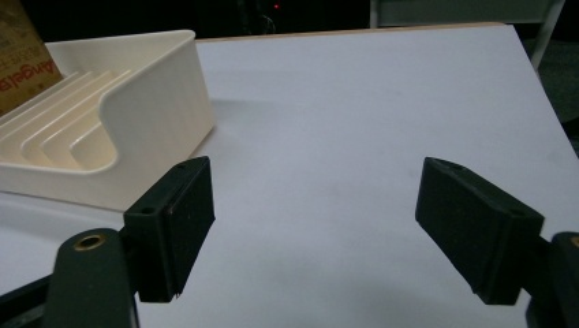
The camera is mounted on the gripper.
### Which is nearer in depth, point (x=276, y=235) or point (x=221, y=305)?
It looks like point (x=221, y=305) is nearer.

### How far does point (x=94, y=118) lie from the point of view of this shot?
Looks like 23.6 cm.

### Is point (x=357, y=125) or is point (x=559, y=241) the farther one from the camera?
Point (x=357, y=125) is further away.

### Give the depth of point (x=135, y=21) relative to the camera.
145.6 cm, roughly.

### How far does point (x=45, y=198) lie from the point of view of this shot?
Point (x=45, y=198) sits about 26.2 cm away.

